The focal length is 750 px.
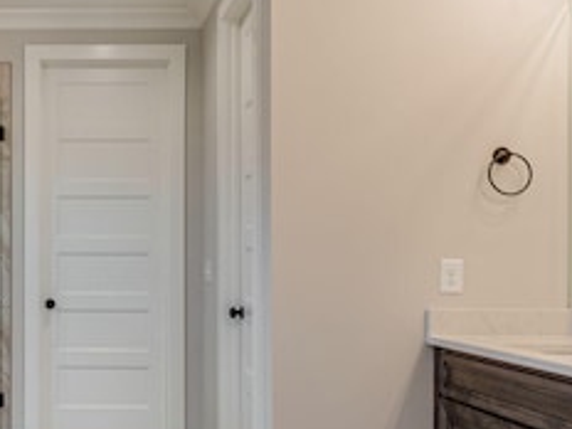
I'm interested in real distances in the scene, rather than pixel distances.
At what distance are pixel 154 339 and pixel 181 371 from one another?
0.78 feet

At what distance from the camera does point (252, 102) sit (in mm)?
3528

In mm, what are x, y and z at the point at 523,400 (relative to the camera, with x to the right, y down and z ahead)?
(659, 544, 2399)

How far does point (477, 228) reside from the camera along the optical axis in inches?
115

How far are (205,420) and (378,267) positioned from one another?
1.82 metres

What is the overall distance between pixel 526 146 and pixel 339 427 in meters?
1.21

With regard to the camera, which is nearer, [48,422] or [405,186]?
[405,186]

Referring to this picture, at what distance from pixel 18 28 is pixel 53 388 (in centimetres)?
209

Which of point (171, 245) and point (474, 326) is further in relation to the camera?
point (171, 245)

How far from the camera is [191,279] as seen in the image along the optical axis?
14.0ft

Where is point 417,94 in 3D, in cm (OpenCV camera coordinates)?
(44, -43, 288)

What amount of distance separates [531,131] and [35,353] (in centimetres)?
273

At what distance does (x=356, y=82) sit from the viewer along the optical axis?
2.83 metres

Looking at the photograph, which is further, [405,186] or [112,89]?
[112,89]

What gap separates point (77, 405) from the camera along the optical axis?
4.18 meters

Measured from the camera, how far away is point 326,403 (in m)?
2.78

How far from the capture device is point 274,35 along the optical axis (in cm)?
277

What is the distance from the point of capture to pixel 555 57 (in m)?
3.01

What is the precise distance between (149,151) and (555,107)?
217 centimetres

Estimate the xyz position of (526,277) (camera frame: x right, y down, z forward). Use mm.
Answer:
(823, 229, 2975)

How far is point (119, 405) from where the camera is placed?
423cm
